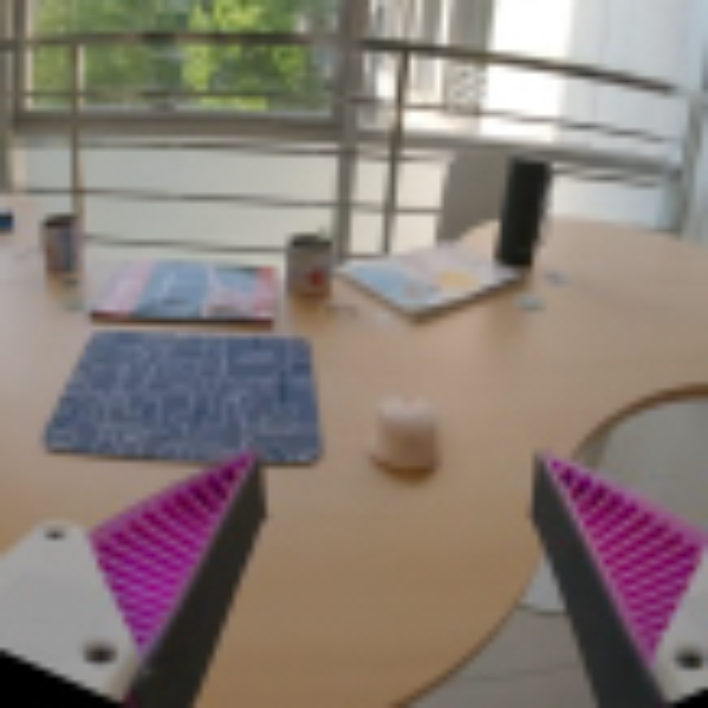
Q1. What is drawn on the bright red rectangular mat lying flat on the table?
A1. The mat is not red; it is dark blue with a pale line pattern.

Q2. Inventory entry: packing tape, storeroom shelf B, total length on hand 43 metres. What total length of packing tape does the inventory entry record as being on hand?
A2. The entry records 43 metres of packing tape.

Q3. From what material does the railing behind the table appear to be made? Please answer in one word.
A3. Metal

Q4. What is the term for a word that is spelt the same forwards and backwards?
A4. A palindrome

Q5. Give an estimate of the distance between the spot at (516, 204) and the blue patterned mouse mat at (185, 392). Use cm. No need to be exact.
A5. 70 cm

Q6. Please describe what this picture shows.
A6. Two gripper fingers with magenta ribbed inner parts extend over a curved light-brown table holding a patterned mat, book-like items, mug-like containers, a small pale object and a tall dark object, with a railing and windows behind.

